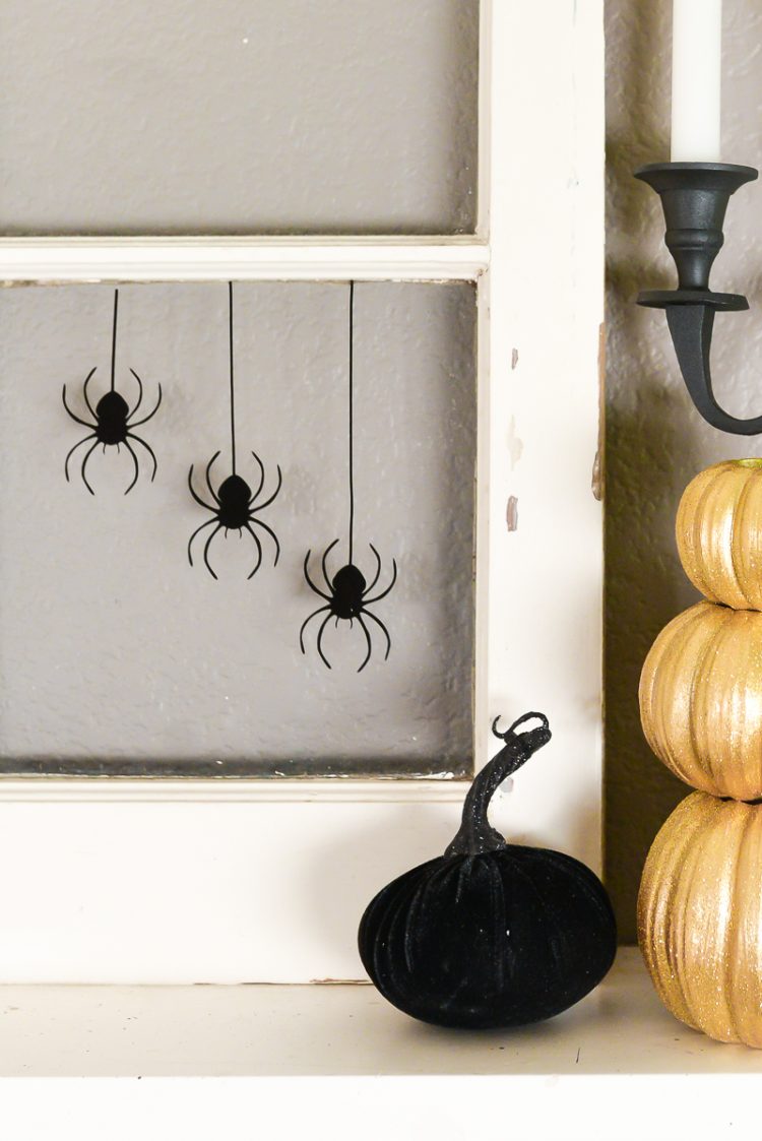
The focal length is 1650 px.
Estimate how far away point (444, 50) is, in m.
0.91
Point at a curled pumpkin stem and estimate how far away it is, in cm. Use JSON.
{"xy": [492, 780], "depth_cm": 82.8}
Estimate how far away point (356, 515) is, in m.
0.91
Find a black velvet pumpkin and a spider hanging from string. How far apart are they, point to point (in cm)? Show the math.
Black velvet pumpkin: pixel (491, 921), depth ≈ 78.9 cm
Spider hanging from string: pixel (351, 576), depth ≈ 91.0 cm
Offset in the image plane ≈ 17.9 cm
Depth offset = 91.0 − 78.9 = 12.1 cm
Total distance = √(offset in the image plane² + depth offset²) = √(17.9² + 12.1²) = 21.6 cm
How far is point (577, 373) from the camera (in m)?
0.89
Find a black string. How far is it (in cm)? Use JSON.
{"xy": [352, 426], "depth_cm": 91.2}
